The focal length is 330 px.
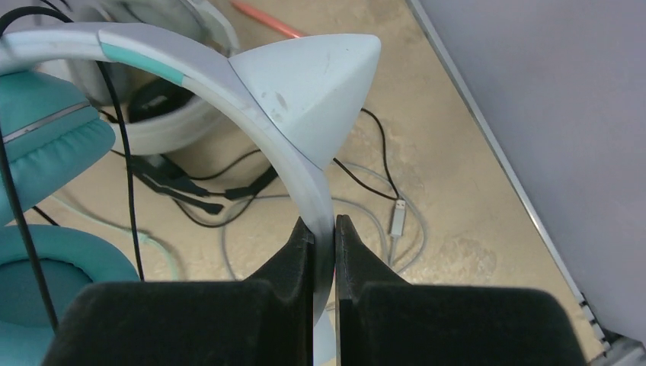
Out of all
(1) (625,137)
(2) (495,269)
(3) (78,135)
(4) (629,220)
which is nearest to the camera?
(3) (78,135)

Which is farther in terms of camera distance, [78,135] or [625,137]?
[625,137]

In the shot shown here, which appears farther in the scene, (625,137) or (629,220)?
(629,220)

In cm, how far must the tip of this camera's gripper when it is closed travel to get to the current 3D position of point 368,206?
27.8

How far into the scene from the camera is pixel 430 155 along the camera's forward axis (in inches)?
17.10

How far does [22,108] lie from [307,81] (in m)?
0.088

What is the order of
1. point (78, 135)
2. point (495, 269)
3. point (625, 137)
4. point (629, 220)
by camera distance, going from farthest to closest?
point (495, 269) → point (629, 220) → point (625, 137) → point (78, 135)

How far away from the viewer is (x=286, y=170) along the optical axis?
108 mm

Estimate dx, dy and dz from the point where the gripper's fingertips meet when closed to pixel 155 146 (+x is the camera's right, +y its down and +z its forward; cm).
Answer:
(-16.5, -5.6, 16.5)

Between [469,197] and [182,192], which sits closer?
[182,192]

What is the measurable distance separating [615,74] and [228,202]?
41.3cm

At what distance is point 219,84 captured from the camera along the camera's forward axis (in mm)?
95

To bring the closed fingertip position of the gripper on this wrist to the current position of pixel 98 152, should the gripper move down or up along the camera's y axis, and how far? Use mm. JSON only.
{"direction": "up", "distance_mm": 29}

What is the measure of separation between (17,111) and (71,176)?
0.026 m

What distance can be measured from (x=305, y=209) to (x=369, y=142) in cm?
32.4

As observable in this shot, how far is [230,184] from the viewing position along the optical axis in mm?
405

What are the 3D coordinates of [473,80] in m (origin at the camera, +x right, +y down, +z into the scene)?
(0.200, -0.150, 0.456)

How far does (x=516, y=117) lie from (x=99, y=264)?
17.99 inches

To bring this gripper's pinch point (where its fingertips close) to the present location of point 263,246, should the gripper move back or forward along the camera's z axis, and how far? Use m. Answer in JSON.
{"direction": "forward", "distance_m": 0.258}

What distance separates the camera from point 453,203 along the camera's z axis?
17.11 inches

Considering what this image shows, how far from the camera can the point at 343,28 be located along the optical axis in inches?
16.91

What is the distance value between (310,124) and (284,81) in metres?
0.015

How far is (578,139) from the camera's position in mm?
359

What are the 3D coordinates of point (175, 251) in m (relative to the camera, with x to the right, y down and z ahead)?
(-0.185, 0.075, 0.397)

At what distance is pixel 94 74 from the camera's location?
0.313 m

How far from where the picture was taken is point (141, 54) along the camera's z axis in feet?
0.300

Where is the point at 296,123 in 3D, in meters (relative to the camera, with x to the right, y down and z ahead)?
(-0.010, -0.020, 0.103)
